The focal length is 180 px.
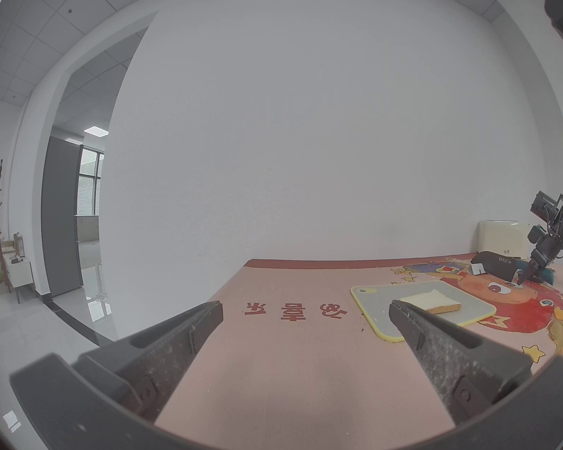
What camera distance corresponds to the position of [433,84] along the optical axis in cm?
55.1

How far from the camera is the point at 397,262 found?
0.577 metres

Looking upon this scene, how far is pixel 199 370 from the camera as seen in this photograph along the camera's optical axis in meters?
0.165

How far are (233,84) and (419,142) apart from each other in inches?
32.25

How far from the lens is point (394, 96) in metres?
0.584

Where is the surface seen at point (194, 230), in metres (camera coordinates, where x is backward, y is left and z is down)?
(-0.689, 0.338, 0.021)

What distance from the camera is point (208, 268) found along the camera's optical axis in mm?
691

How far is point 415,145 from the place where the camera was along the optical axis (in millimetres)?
594

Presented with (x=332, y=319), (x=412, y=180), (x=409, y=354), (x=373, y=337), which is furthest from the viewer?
(x=412, y=180)

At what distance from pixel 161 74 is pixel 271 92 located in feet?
2.053

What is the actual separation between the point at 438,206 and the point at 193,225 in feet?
3.278

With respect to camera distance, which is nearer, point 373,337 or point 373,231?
point 373,337

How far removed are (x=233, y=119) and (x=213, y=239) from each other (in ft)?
1.550

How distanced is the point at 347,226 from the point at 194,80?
3.012ft

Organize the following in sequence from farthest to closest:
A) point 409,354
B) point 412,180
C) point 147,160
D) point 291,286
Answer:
point 147,160, point 412,180, point 291,286, point 409,354

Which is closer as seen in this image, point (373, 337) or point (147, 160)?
point (373, 337)

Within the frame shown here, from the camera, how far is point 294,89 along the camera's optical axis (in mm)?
620

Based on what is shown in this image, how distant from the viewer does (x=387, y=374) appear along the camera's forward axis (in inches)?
5.76

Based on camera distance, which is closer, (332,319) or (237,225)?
(332,319)

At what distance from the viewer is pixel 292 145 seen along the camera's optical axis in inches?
25.21

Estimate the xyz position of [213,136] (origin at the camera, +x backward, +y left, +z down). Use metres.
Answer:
(-0.660, 0.273, -0.345)

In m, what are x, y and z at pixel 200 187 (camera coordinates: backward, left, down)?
(-0.677, 0.316, -0.142)

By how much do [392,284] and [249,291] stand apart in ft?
1.131
